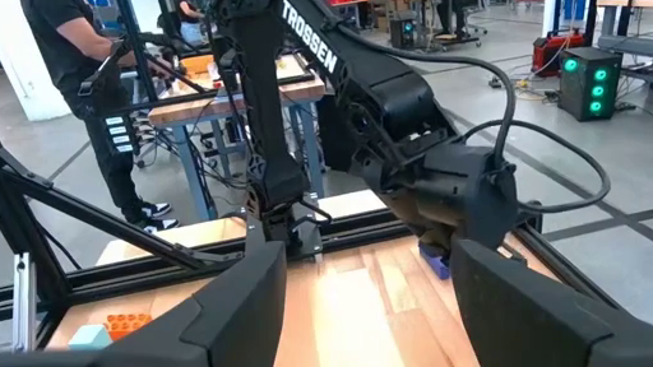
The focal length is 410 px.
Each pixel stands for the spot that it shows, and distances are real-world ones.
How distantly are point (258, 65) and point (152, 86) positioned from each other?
154.8 cm

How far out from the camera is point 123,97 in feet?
6.05

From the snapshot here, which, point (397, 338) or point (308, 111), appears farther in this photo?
point (308, 111)

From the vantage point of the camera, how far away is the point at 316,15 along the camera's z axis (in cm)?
40.1

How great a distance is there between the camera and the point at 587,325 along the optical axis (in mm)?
62

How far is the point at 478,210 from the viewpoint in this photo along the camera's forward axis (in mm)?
321

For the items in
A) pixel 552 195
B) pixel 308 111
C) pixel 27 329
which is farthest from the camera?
pixel 552 195

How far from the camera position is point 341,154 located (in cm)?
273.9

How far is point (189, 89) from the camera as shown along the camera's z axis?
202.2 cm

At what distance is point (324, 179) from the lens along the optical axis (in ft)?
8.97

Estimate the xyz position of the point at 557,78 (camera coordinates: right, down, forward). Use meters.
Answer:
(2.376, -1.079, 4.162)

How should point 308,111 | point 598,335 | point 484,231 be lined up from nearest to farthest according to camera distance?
point 598,335
point 484,231
point 308,111

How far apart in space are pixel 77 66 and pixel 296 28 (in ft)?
5.60

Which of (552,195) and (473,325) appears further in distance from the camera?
(552,195)

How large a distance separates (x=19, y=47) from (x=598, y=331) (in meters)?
5.64

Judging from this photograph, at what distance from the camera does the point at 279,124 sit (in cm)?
58.3

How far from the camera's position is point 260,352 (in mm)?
79

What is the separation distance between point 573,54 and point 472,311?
386.3 centimetres

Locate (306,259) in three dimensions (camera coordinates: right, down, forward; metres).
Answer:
(-0.031, 0.123, 0.669)

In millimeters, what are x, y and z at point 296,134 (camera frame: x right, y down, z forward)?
(-151, -251, 2120)

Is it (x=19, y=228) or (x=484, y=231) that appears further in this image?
(x=19, y=228)

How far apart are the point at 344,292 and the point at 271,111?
27.4 cm

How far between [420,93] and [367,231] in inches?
14.35
